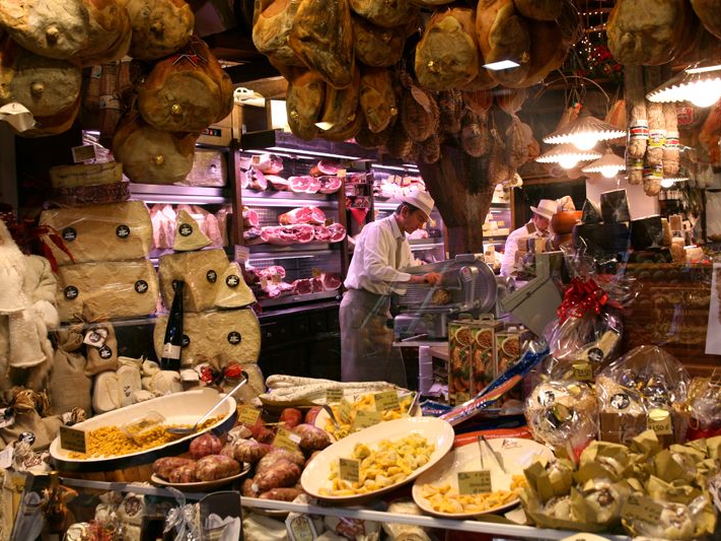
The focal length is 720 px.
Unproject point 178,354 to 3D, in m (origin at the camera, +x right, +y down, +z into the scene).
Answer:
(-0.81, 0.37, 3.22)

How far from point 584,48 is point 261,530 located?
3391 mm

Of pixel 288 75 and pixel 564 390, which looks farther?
pixel 288 75

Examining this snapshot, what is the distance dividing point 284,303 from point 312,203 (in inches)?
42.3

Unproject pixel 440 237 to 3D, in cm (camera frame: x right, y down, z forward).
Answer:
(65, -27, 582)

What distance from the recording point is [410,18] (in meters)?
2.39

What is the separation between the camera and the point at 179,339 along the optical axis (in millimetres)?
3234

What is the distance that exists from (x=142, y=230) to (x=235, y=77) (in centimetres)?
97

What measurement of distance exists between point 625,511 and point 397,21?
1.64 metres

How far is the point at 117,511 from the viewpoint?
2.19 meters

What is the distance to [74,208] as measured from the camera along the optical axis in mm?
3230

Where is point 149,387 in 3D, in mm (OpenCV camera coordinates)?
(-905, 501, 3107)

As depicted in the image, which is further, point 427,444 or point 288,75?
point 288,75

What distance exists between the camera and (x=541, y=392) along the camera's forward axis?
2.00 m

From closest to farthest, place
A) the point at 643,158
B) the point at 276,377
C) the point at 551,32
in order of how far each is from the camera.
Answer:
the point at 551,32, the point at 276,377, the point at 643,158

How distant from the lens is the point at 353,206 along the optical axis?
273 inches

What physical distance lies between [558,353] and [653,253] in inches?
17.2

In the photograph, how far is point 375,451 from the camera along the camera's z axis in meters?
2.10

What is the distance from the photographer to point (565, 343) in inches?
91.6

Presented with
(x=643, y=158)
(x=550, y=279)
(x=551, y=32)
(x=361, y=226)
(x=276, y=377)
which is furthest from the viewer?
(x=361, y=226)

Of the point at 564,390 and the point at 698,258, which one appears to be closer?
the point at 564,390

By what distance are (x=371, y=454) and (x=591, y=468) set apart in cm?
67

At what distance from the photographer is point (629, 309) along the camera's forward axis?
225cm
